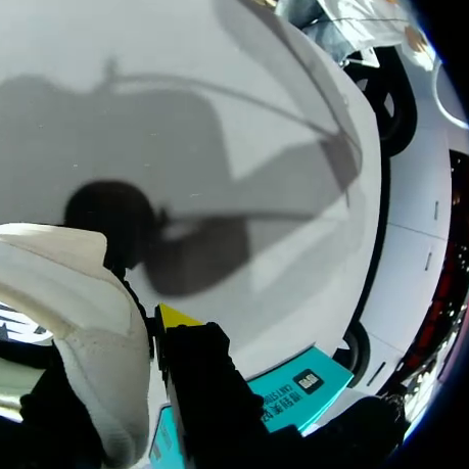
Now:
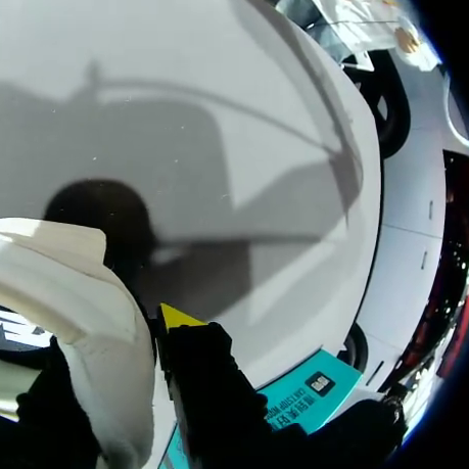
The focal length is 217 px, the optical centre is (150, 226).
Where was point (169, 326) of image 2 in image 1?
on the gripper
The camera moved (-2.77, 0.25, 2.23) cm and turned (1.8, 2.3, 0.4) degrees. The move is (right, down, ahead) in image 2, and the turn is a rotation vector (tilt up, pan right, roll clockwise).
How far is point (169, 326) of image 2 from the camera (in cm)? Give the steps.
Match in image 1: it moves with the camera, so can't triangulate
Depth by eye ≈ 8.4 cm
